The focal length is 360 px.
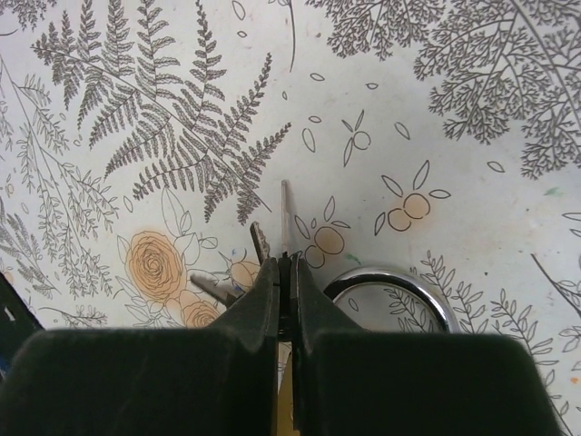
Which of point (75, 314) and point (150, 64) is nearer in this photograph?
point (150, 64)

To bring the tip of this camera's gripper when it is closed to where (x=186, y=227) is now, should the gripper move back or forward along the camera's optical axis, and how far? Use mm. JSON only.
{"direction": "forward", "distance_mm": 25}

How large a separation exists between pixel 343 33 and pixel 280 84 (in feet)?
0.10

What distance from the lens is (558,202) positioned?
112mm

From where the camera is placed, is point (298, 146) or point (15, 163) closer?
point (298, 146)

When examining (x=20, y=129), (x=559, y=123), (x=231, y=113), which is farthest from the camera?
(x=20, y=129)

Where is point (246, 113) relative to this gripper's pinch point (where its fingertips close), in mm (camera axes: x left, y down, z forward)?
(17, -64, 0)

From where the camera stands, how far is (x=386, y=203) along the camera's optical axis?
0.439 ft

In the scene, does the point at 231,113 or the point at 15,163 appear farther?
the point at 15,163

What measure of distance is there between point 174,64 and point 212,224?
0.242 feet

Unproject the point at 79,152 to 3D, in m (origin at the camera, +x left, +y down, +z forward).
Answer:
(0.116, -0.038, 0.193)

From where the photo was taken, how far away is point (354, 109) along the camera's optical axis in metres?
0.13

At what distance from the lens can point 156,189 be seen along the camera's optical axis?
17.7cm

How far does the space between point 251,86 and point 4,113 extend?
0.17 m

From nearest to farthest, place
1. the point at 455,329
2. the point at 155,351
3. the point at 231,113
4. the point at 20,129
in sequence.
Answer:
the point at 155,351 < the point at 455,329 < the point at 231,113 < the point at 20,129

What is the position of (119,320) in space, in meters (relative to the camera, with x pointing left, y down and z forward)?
(0.101, 0.058, 0.208)

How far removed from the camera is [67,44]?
7.15 inches

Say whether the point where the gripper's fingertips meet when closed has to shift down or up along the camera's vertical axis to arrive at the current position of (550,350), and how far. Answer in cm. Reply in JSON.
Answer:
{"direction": "down", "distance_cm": 2.5}

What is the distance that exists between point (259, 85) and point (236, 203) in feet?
0.17

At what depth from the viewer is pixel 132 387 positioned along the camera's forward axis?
0.102 ft

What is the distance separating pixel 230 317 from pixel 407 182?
8.1 cm

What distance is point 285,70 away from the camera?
13.9 centimetres

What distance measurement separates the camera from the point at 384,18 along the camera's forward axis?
122mm

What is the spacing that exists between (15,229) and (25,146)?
0.191 ft

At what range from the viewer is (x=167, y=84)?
0.16m

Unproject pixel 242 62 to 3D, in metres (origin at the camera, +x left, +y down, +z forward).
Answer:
(0.020, -0.065, 0.145)

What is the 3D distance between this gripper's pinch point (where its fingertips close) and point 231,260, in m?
0.03
